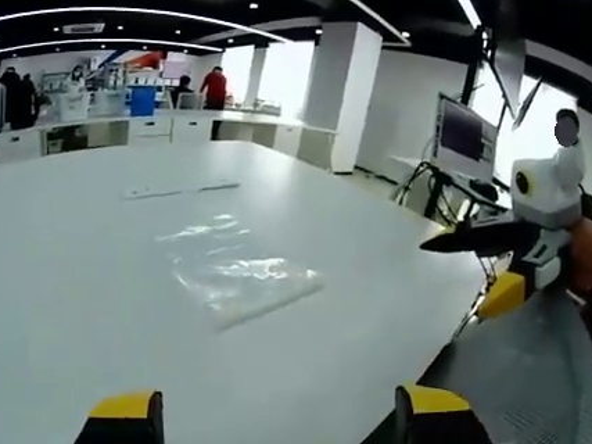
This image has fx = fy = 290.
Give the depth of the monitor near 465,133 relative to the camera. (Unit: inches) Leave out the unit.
34.0

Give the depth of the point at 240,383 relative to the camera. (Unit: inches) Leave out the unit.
8.8

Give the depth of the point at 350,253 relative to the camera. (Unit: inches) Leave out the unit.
19.9

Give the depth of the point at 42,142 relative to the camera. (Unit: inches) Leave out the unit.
64.4

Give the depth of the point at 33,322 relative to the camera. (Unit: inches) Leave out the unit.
8.0

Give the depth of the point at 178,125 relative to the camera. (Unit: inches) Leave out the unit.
95.8

